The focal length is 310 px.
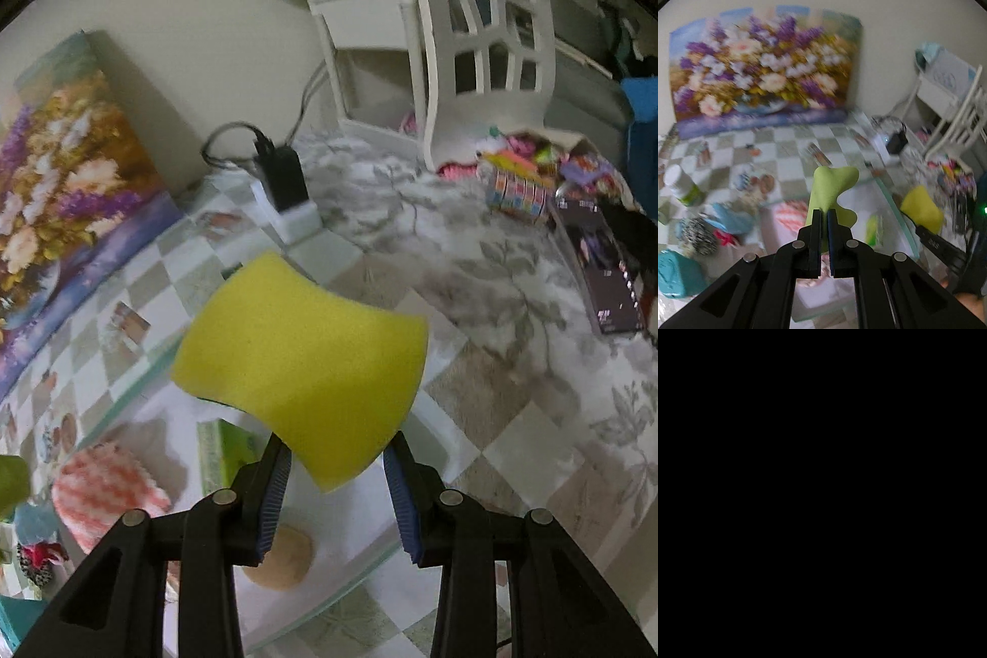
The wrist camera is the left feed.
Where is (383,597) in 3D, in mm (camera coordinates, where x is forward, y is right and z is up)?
(146, 36, -176)

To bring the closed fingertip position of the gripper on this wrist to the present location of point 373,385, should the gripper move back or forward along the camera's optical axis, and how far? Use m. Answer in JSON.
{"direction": "back", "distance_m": 0.021}

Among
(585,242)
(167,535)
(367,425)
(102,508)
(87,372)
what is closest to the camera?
(167,535)

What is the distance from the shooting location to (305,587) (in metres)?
0.15

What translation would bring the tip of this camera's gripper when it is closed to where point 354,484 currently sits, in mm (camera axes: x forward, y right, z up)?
(64, 14, -56)

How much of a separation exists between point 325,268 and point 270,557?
25.3 cm

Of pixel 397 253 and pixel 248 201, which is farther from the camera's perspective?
pixel 248 201

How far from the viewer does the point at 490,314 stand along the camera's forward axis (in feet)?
0.80

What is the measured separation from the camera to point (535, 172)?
30.5 centimetres

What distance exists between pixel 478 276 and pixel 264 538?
275 millimetres

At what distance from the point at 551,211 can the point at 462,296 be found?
155 millimetres

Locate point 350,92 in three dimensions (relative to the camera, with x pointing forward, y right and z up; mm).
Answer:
(507, 42, 494)

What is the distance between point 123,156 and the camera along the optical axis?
1.042ft

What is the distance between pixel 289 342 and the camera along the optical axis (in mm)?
116

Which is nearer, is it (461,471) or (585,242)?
(461,471)

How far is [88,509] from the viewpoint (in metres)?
0.15

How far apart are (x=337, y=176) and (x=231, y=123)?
0.24 meters

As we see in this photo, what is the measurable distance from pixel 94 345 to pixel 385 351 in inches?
14.99

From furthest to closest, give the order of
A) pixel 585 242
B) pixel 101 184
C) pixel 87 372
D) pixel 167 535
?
pixel 101 184, pixel 87 372, pixel 585 242, pixel 167 535

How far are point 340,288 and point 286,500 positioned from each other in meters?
0.19

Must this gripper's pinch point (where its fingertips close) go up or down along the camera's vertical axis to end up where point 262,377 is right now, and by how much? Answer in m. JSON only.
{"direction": "up", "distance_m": 0.030}

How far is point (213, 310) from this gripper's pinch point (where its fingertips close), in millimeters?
77

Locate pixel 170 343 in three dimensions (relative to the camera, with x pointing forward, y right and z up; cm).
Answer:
(28.7, -16.1, -1.2)

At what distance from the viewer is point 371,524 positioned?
0.568ft

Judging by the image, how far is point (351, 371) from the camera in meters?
0.11

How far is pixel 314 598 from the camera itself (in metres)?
0.15

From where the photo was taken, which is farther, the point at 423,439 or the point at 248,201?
the point at 248,201
